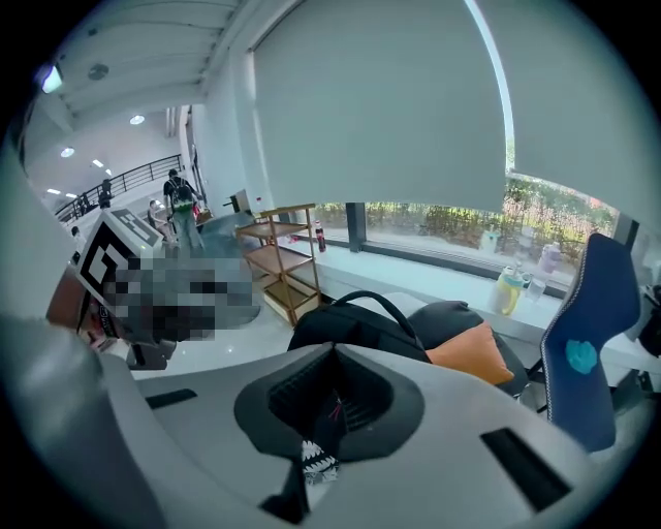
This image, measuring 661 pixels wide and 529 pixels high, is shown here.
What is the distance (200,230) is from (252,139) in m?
1.093

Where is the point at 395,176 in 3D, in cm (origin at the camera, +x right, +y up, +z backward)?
(34.1, 49.0, -76.7)

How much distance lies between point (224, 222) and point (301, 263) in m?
0.892

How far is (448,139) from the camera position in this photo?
52.1 centimetres

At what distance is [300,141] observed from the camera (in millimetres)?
1048

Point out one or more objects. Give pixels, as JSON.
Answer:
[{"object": "backpack", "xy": [355, 324]}]

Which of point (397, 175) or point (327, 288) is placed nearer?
point (397, 175)

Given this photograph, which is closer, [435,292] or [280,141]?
[435,292]

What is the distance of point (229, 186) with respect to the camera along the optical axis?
1725 mm

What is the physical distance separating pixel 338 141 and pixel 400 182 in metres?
0.504

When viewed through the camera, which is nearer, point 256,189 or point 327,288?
point 327,288

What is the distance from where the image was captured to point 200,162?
2262mm

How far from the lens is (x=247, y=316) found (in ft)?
0.524

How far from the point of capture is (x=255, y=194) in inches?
59.95

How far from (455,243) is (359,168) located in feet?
2.600

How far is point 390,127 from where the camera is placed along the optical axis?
2.144 feet

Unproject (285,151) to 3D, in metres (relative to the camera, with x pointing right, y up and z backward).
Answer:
(-0.426, 1.007, -1.182)

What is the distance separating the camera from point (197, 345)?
1.115 meters
